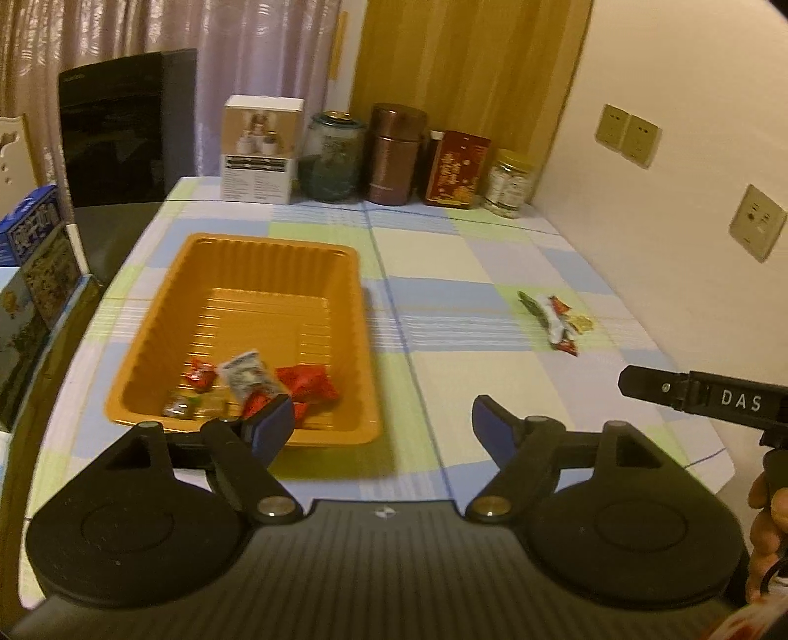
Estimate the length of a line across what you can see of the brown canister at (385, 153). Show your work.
Real size: about 9.4 cm
Edges: (368, 150), (416, 159)
Size in pixels = sqrt((416 - 368)^2 + (159 - 150)^2) = 49 px
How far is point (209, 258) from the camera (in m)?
0.415
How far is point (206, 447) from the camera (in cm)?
8.2
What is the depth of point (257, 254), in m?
0.428
